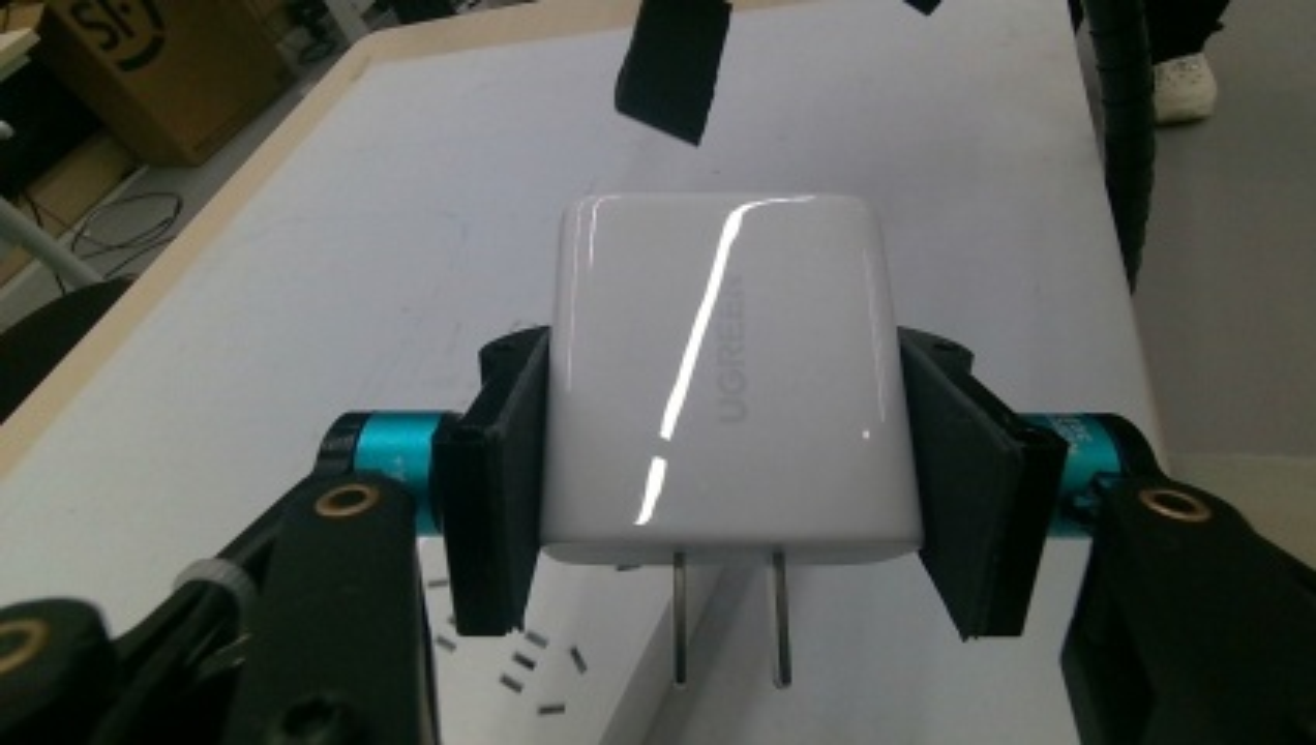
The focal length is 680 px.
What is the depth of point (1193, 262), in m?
1.023
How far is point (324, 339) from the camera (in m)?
0.344
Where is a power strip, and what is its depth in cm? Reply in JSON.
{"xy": [563, 684], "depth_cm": 17.8}
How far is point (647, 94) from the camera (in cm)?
16.4
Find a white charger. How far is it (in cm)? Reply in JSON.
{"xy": [727, 457], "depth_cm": 8.7}
